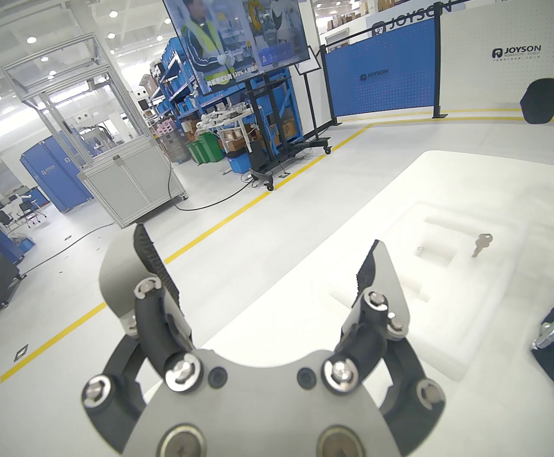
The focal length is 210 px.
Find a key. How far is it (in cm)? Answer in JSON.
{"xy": [481, 243], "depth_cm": 28.7}
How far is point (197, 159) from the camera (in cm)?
490.1
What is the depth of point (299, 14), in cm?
198.9
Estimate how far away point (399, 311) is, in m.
0.086
